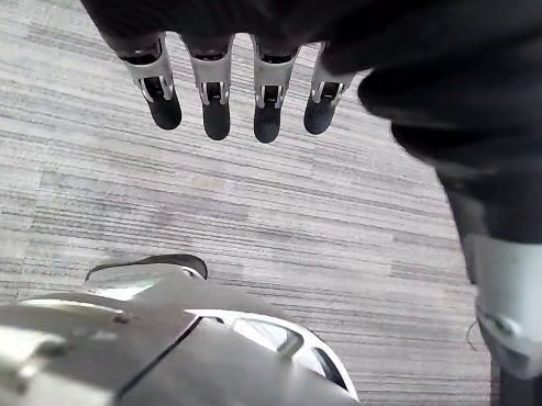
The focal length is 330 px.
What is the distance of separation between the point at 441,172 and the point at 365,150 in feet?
2.195

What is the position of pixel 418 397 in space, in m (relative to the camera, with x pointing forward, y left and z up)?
(0.658, -0.286, -0.380)

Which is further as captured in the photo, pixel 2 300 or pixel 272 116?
pixel 2 300

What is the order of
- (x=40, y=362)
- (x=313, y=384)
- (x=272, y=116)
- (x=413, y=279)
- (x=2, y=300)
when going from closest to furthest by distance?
(x=40, y=362) → (x=313, y=384) → (x=272, y=116) → (x=2, y=300) → (x=413, y=279)

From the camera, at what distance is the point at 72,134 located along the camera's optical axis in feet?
1.738

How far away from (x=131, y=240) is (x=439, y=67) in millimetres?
551

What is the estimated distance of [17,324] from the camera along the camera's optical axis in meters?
0.122

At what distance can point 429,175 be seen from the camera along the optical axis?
765mm

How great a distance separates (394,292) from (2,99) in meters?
0.768

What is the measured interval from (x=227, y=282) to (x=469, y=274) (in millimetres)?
520

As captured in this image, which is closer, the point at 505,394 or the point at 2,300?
the point at 2,300

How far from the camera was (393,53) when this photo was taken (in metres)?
0.063

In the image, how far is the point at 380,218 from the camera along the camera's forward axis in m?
0.709

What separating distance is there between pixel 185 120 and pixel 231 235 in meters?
0.223

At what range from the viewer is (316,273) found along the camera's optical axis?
2.113ft

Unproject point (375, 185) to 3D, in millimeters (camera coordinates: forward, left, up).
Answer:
(717, -219, 35)

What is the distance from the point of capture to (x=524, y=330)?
0.298 feet

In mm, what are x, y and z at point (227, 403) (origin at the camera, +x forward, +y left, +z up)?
(104, 14, -63)

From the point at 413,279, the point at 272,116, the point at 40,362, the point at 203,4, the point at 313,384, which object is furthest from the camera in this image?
the point at 413,279

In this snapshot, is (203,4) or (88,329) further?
(88,329)

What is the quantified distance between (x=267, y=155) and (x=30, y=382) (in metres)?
0.569

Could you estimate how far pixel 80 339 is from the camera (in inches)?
4.79

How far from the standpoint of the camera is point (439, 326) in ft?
2.315
